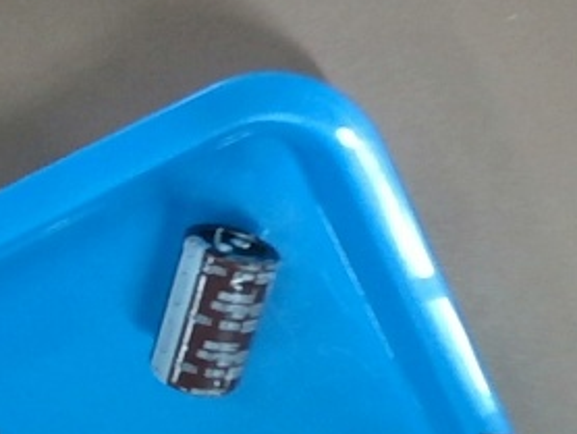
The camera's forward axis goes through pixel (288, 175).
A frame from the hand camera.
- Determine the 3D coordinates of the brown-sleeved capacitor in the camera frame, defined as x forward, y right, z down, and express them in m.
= 0.234, -0.020, 0.039
